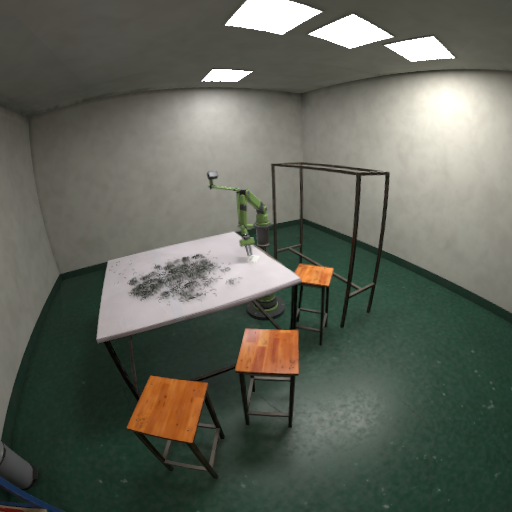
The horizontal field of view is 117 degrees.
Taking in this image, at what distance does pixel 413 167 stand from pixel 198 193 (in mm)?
3377

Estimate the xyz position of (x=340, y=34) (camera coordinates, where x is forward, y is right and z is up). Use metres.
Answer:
(1.564, 0.778, 2.040)

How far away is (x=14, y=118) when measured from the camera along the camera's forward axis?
1842 millimetres

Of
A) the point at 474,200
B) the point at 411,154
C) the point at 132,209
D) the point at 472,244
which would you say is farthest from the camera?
the point at 132,209

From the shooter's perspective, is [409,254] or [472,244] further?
[409,254]

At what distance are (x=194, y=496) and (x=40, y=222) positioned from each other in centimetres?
403.8

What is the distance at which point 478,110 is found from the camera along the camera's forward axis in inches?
64.46

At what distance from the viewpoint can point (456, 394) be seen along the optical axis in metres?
1.30

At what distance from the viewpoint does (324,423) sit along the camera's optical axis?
1.37 m

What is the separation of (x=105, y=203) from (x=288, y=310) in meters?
3.19

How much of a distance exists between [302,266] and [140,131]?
321.6 cm

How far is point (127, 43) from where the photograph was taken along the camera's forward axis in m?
1.44

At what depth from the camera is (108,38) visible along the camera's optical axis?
124.0cm

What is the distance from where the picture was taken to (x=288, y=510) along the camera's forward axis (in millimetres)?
839

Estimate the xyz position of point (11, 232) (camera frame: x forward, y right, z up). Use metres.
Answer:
(1.926, -2.881, 0.277)

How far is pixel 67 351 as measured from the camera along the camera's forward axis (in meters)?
1.95

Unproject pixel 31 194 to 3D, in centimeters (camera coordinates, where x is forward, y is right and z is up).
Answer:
(256.2, -332.9, 91.2)

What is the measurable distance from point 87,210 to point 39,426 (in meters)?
3.17

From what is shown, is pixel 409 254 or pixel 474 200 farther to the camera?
pixel 409 254

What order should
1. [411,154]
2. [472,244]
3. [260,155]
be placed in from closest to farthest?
[472,244], [411,154], [260,155]

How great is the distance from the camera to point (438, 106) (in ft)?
6.82

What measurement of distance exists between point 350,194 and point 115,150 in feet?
12.75

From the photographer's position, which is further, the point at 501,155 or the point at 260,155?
the point at 260,155
